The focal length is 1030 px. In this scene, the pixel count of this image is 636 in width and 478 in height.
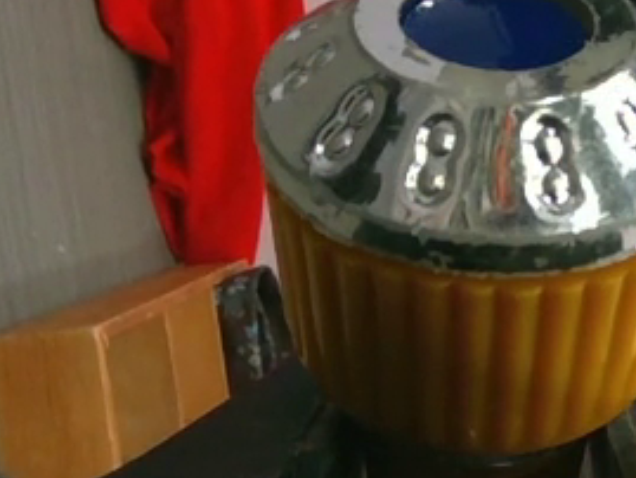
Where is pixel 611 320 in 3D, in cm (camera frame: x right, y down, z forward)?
(2.2, 0.6, 7.6)

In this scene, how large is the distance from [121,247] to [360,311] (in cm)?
54.4

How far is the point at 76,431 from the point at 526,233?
0.39 metres

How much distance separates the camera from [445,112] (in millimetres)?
71

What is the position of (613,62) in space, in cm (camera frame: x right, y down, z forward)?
(2.2, -1.3, 7.4)

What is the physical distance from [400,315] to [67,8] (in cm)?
53.2

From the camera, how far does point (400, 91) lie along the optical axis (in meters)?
0.07

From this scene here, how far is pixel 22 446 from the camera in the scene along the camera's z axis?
44.4cm

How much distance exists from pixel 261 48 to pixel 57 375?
0.29m

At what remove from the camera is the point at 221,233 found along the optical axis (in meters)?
0.69

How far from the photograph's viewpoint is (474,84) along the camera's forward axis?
7.3 cm

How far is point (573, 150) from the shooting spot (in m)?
0.07

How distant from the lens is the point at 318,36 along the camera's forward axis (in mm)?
81

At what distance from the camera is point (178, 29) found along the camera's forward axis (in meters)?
0.64

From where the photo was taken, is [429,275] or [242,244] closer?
[429,275]

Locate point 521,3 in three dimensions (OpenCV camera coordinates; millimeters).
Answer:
(17, -19, 82)

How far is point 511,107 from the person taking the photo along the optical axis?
0.07 m

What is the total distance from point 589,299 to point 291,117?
0.085 ft

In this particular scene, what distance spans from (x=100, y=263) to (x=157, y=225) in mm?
95
